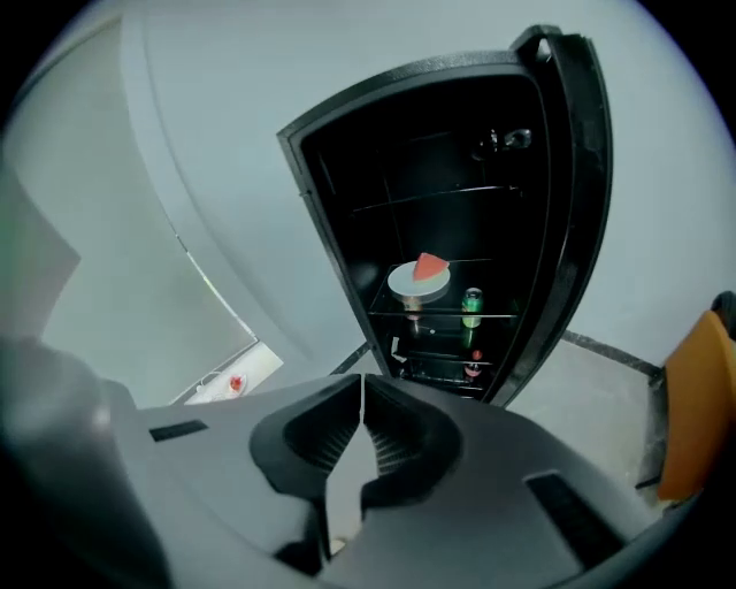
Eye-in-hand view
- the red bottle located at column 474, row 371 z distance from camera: 19 in
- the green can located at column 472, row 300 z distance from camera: 18 in
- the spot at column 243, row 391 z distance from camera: 25 in
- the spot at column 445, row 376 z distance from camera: 27 in
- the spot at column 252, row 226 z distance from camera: 20 in
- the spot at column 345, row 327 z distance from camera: 36 in
